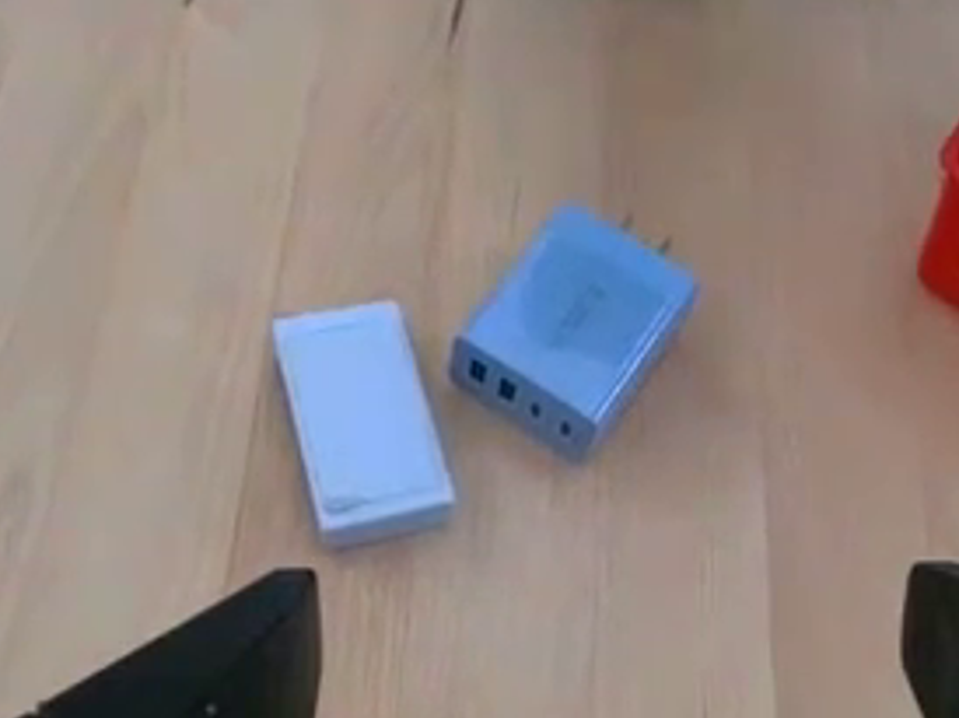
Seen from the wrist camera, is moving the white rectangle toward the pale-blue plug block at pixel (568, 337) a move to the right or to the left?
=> Right.
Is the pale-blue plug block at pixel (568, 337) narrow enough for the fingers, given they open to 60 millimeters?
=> Yes.
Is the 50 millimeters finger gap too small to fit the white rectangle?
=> No.
